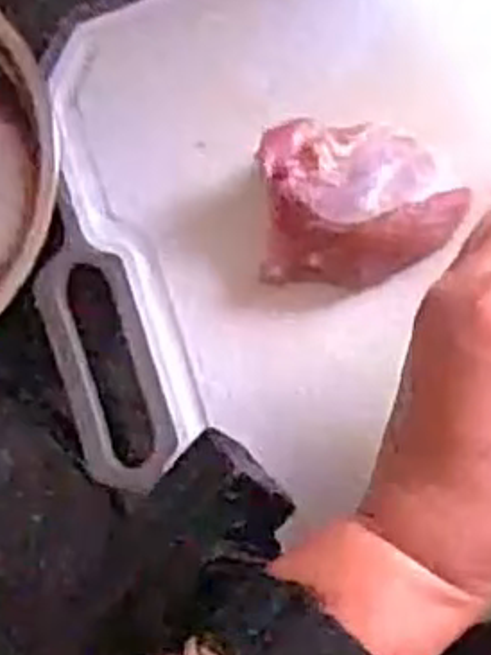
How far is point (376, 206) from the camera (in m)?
0.387
